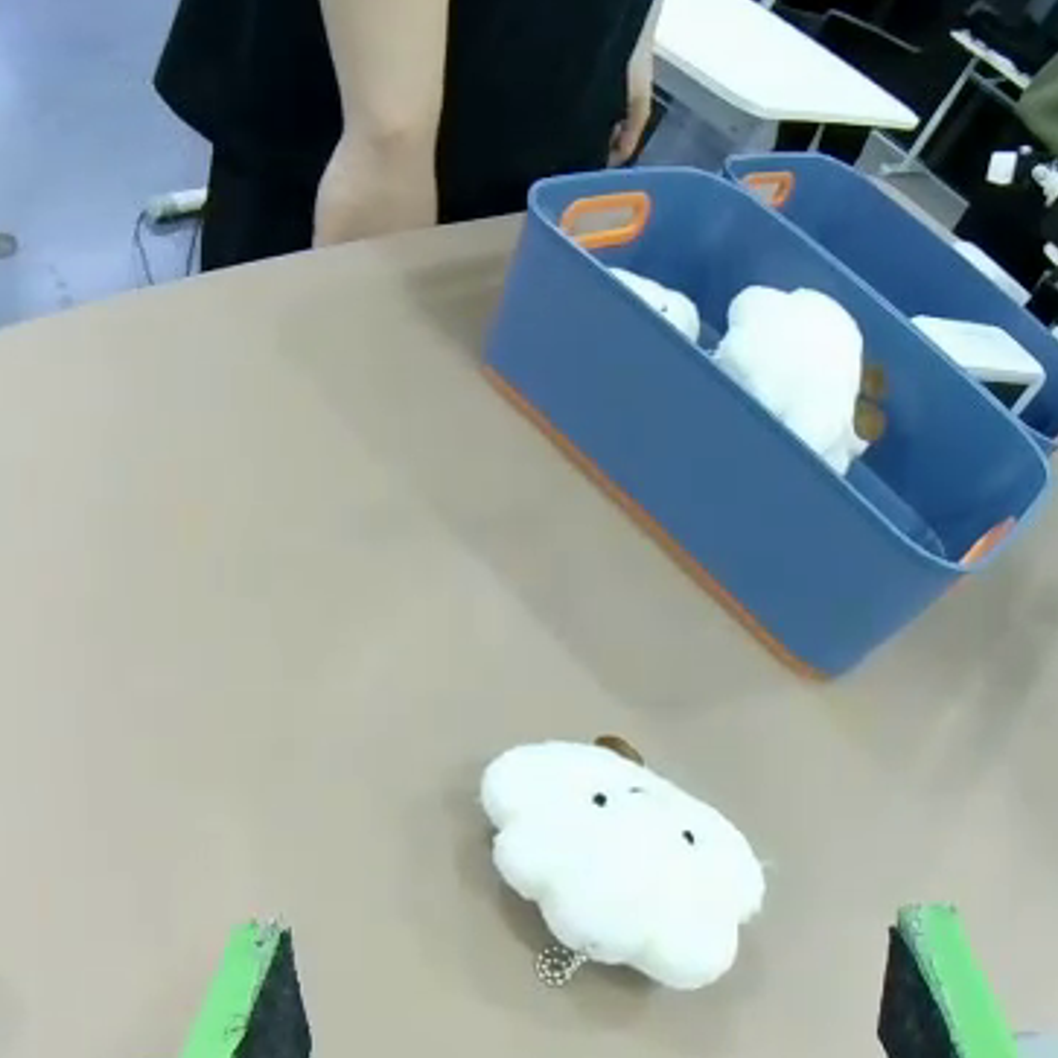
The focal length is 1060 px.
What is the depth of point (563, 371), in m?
0.493
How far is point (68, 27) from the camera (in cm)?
207.9
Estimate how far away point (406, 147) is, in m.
0.580
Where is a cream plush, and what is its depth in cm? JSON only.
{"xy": [625, 858], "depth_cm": 32.7}
